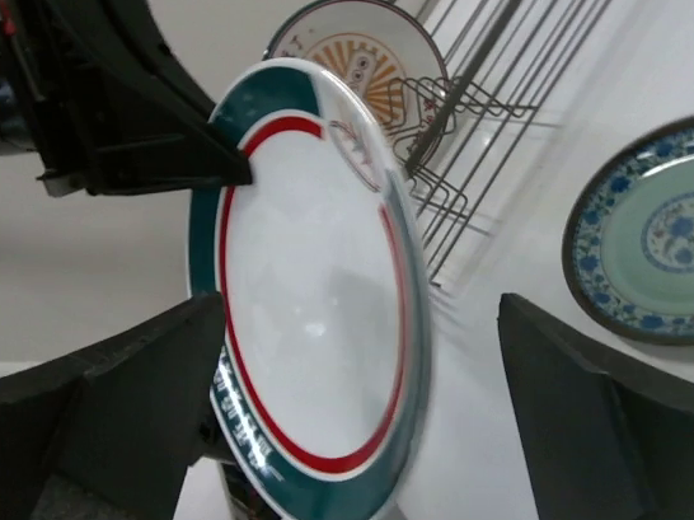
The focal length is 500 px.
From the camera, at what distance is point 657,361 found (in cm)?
26.3

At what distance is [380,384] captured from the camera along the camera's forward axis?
0.161 metres

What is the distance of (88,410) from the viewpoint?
84mm

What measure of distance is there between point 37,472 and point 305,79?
0.446 ft

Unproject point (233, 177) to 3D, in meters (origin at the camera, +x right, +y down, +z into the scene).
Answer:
(-0.051, -0.038, 0.228)

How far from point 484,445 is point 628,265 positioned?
149 mm

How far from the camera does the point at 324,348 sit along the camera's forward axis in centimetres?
19.1

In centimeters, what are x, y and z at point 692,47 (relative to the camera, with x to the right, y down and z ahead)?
(24.8, -15.3, 33.5)

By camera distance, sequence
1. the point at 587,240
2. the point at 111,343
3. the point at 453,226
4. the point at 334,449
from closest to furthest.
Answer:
the point at 111,343
the point at 334,449
the point at 587,240
the point at 453,226

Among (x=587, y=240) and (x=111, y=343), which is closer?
(x=111, y=343)

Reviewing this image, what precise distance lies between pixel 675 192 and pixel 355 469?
0.261m

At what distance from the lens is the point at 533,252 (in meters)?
0.371

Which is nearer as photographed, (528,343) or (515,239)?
(528,343)

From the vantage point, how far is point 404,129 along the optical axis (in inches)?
19.58

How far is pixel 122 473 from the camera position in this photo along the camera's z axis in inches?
3.74

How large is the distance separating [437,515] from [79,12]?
35.1cm

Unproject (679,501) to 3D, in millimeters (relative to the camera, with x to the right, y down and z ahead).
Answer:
(41, 30, 59)

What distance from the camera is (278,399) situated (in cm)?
21.6

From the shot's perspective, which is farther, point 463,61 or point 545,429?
point 463,61

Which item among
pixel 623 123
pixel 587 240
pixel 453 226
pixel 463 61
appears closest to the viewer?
pixel 587 240

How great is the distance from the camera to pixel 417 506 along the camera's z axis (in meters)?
0.350

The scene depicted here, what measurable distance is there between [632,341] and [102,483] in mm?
280
